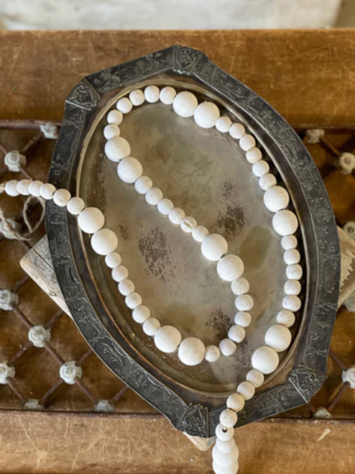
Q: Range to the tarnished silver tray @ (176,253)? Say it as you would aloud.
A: Sixty-eight centimetres.
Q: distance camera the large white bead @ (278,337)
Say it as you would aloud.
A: Sixty-six centimetres.
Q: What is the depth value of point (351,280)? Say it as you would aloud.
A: Seventy-one centimetres.
